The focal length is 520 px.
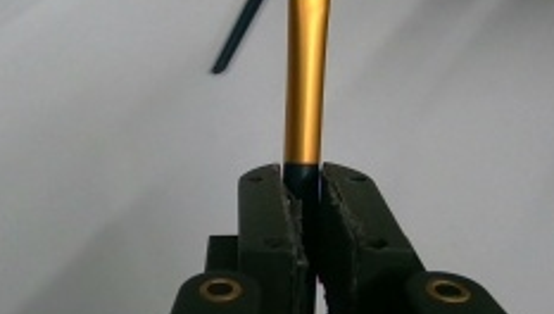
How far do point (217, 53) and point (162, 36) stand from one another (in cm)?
2.5

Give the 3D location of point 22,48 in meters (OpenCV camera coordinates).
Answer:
(-0.106, -0.045, 0.211)

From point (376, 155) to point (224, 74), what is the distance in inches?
2.99

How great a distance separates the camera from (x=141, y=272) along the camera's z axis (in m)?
0.182

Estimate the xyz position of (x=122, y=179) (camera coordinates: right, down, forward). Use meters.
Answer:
(-0.059, 0.009, 0.196)

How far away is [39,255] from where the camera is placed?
176 millimetres

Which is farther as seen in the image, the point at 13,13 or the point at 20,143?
the point at 13,13

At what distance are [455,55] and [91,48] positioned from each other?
0.178 meters

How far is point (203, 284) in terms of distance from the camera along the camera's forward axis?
7.0cm

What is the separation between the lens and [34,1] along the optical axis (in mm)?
223

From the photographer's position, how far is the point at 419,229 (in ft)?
0.713

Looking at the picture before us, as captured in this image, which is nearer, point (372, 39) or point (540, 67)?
point (372, 39)

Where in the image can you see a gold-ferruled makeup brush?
(305, 70)

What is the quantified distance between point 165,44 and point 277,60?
0.167 ft

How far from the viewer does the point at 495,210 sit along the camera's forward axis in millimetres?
232

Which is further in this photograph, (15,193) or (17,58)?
(17,58)

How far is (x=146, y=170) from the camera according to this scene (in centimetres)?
20.0

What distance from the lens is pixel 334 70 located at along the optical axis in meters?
0.246
